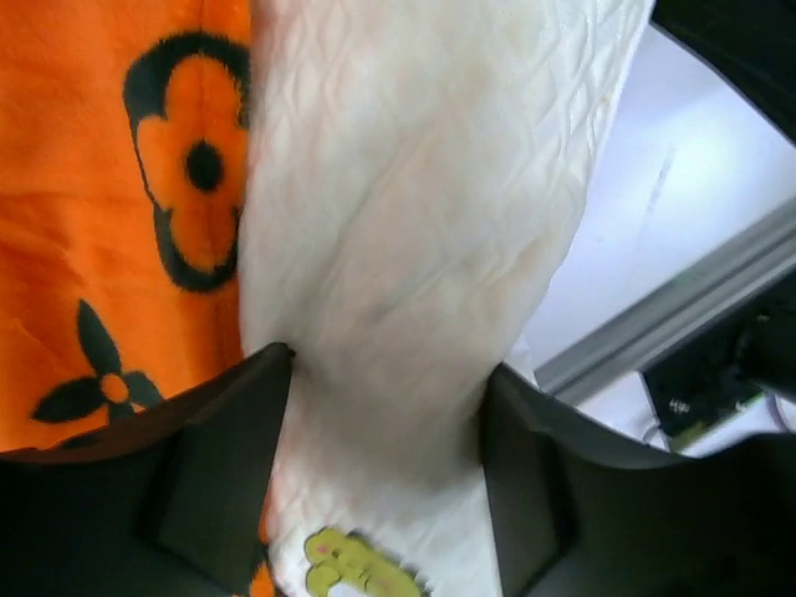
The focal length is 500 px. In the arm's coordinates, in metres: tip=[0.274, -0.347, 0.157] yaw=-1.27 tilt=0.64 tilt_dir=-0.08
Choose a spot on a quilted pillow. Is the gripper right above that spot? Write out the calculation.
Quilted pillow: pixel (423, 224)
Spot straight below the gripper: (371, 347)
Offset right in the image ≈ 0.015 m
Offset up in the image ≈ 0.037 m
Image right, in the arm's axes = (cos(yaw), sin(yaw)) = (cos(-1.27), sin(-1.27)) = (0.296, -0.955)
Image up, in the arm's axes = (-sin(yaw), cos(yaw)) = (0.955, 0.296)
Move = offset right · image right + offset up · image up = 0.015 · (0.296, -0.955) + 0.037 · (0.955, 0.296) = (0.040, -0.003) m
Goal = tip + move = (0.274, -0.347) + (0.040, -0.003) = (0.314, -0.350) m
Distance to move = √(0.040² + (-0.003)²) = 0.040 m
Lined up (within 0.02 m)? 0.040 ≥ 0.02, so no
